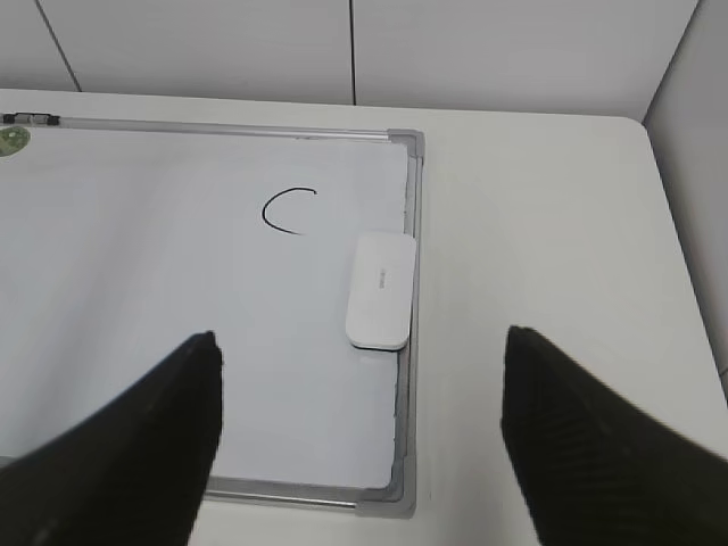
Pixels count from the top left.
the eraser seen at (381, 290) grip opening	6.3 centimeters
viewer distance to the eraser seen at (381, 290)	55.1 centimeters
